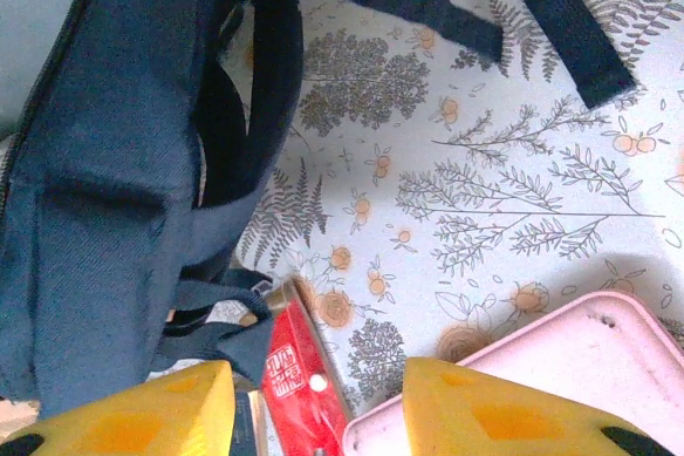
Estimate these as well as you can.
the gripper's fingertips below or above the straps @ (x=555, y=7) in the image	below
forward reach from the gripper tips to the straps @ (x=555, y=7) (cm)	22.8
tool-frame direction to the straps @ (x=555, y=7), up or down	up
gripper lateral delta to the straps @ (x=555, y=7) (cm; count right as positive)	14.8
